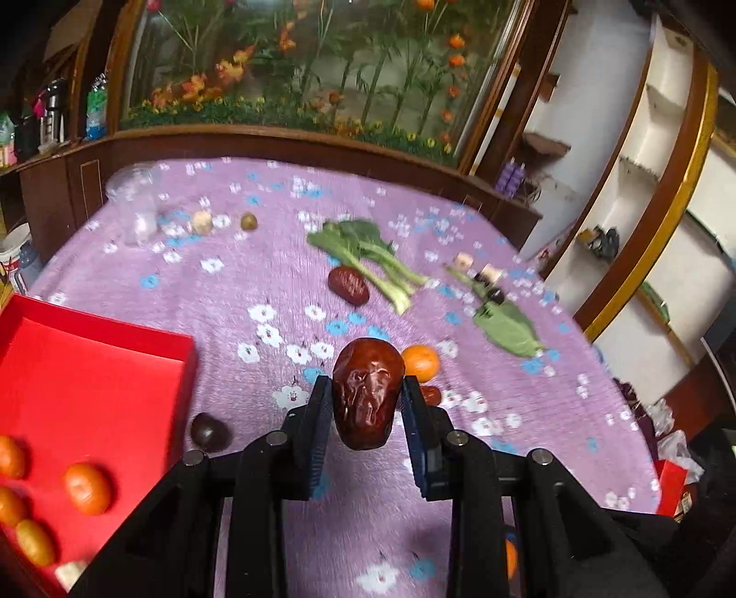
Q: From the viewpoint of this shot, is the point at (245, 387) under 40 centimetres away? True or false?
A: True.
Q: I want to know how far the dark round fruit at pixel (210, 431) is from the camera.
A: 14.9 centimetres.
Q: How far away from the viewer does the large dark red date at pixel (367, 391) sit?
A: 10.7 centimetres.
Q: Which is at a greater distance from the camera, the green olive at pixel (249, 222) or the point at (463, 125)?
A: The point at (463, 125).
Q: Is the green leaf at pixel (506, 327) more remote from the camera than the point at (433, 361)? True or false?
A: True.
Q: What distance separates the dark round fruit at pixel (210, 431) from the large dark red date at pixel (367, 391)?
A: 11.8 centimetres.
